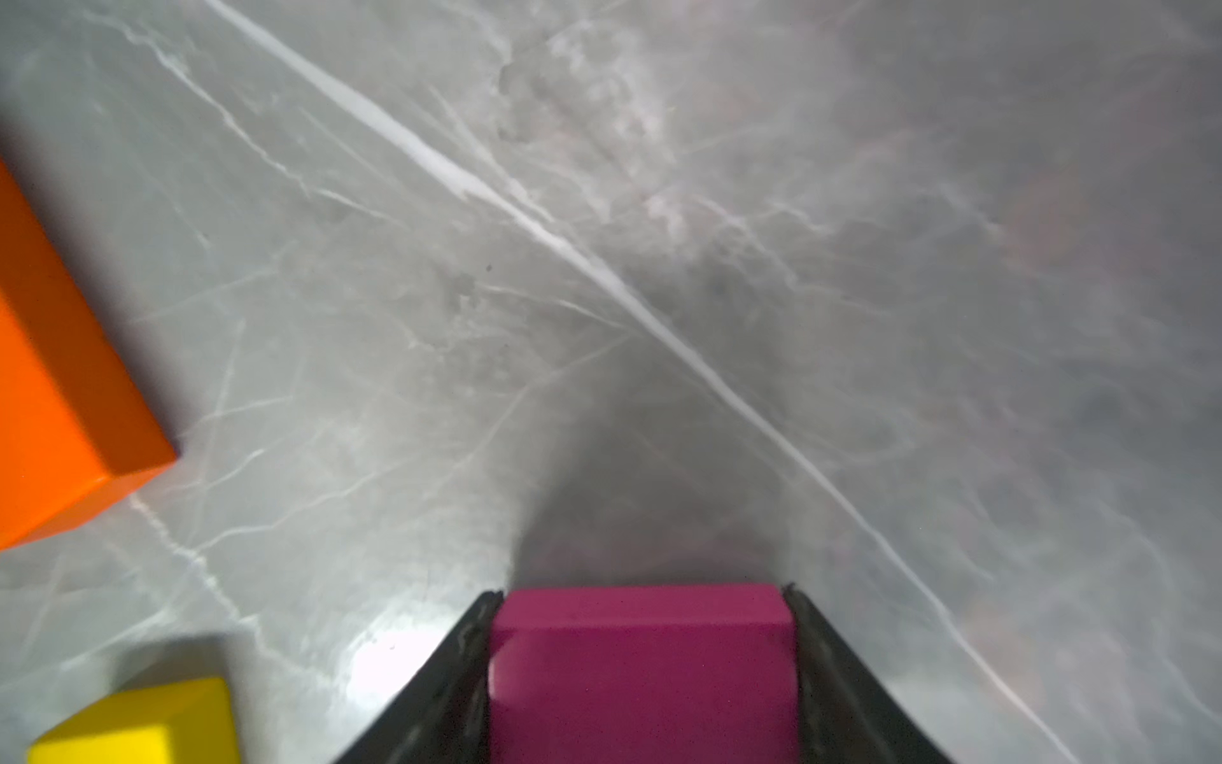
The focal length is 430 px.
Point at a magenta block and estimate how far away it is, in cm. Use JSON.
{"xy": [651, 672], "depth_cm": 7.8}
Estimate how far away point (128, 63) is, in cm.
10.0
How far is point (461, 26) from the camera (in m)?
0.100
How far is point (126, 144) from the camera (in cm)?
10.1
